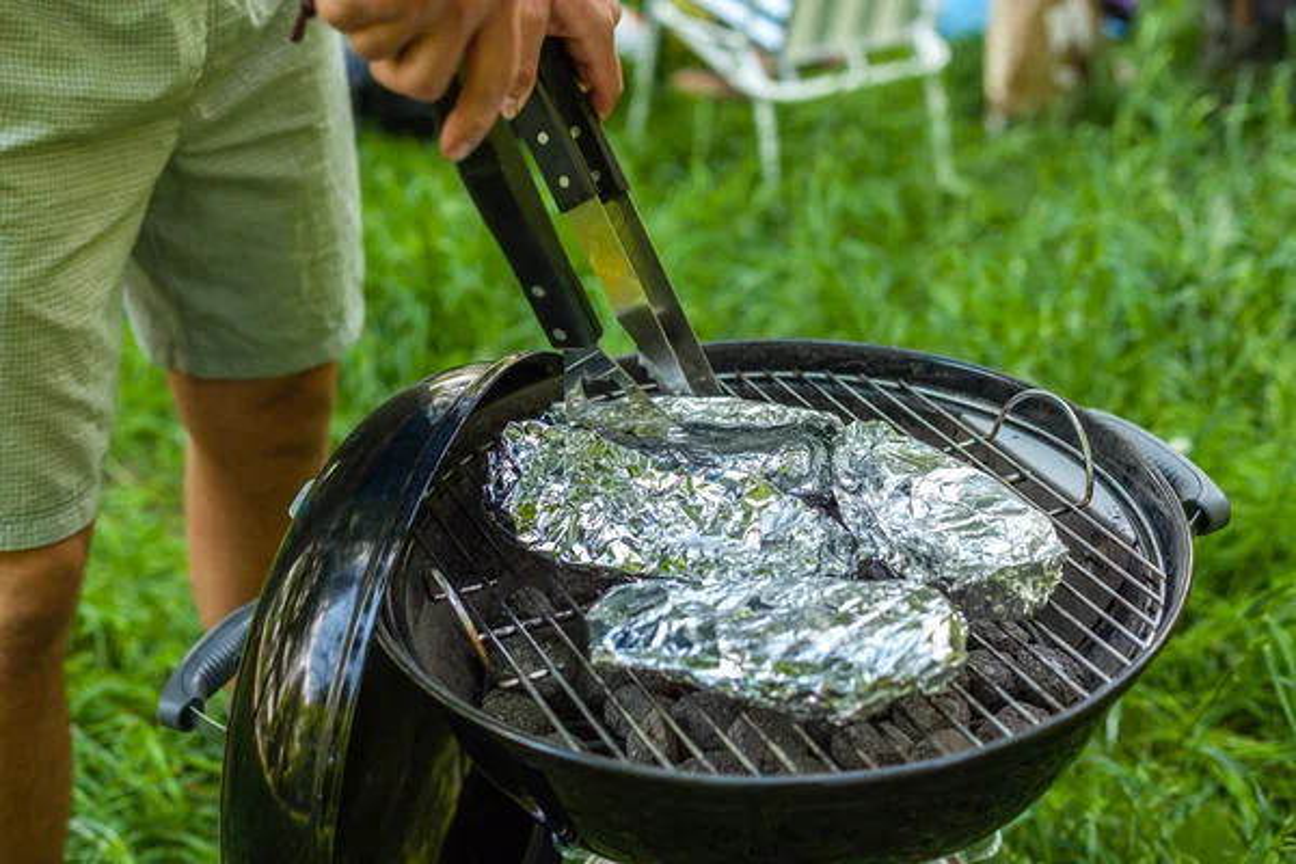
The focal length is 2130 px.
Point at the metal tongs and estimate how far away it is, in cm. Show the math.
Position in the image: (595, 230)
Endpoints: (456, 91), (664, 389)
Size in the image = sqrt((664 - 456)^2 + (389 - 91)^2) = 363 px
Physical size ≈ 20.8 cm
Depth = focal length * physical size / size in the image = 2130 * 20.8 / 363 = 122.0 cm
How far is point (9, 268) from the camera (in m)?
1.289
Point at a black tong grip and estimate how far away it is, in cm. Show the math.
Position in the image: (525, 234)
Endpoints: (450, 89), (584, 346)
Size in the image = sqrt((584 - 450)^2 + (346 - 89)^2) = 290 px
Physical size ≈ 15.9 cm
Depth = focal length * physical size / size in the image = 2130 * 15.9 / 290 = 116.8 cm
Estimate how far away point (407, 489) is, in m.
1.143
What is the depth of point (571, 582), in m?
1.243
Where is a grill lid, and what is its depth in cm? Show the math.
Position in the image: (335, 612)
Endpoints: (232, 858), (443, 374)
Size in the image = sqrt((443 - 232)^2 + (858 - 374)^2) = 528 px
Physical size ≈ 27.7 cm
Depth = focal length * physical size / size in the image = 2130 * 27.7 / 528 = 111.7 cm
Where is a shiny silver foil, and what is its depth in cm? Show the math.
Position in the image: (787, 640)
Endpoints: (592, 627), (964, 653)
Size in the image = sqrt((964 - 592)^2 + (653 - 627)^2) = 373 px
Physical size ≈ 19.3 cm
Depth = focal length * physical size / size in the image = 2130 * 19.3 / 373 = 110.2 cm
